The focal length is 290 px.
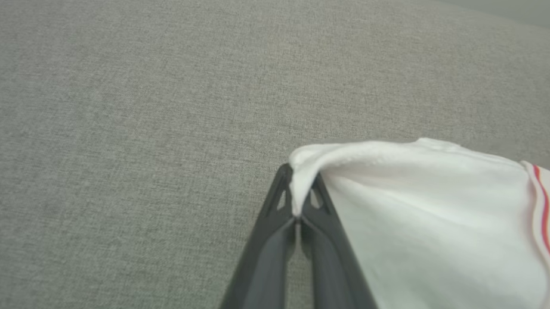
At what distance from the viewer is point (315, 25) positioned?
25.5 centimetres

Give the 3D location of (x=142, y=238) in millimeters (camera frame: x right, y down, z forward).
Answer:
(-63, 40, 141)

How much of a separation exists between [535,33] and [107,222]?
468 millimetres

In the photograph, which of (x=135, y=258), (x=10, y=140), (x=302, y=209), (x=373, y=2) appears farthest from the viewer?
(x=373, y=2)

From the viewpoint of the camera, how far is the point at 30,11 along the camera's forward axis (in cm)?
24.3

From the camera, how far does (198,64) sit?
0.689 feet

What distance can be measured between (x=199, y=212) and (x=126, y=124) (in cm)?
7.3

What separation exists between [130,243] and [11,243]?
54 mm

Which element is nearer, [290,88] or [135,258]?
[135,258]

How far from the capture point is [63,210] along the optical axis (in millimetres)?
145

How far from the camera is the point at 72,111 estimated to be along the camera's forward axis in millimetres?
179

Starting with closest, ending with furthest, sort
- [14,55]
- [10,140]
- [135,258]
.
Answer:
1. [135,258]
2. [10,140]
3. [14,55]

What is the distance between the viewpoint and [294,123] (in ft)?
0.61

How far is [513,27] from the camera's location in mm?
325

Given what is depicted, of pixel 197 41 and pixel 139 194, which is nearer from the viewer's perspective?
pixel 139 194

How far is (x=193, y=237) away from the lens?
0.14 meters

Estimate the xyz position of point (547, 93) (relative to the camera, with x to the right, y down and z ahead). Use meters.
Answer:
(0.236, -0.053, 0.235)

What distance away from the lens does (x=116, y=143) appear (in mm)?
168

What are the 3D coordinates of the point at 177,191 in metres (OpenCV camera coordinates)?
(-0.051, 0.019, 0.155)

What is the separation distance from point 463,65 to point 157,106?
24.9 cm

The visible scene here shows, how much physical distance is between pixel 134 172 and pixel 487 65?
29.4cm

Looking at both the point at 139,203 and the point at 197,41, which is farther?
the point at 197,41

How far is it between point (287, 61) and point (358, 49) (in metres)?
0.07
